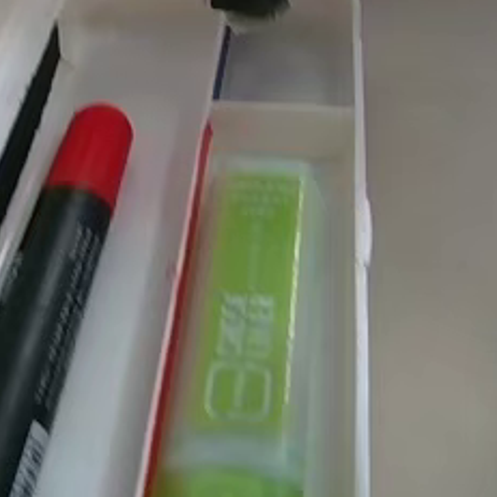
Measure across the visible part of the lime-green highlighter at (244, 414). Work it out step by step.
Actual span ≈ 2.3 cm
Endpoints: (171, 408), (304, 419)
Span in pixels = √((304 − 171)² + (419 − 408)²) = 133 px
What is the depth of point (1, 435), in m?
0.142
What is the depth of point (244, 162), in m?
0.187
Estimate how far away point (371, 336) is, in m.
0.173
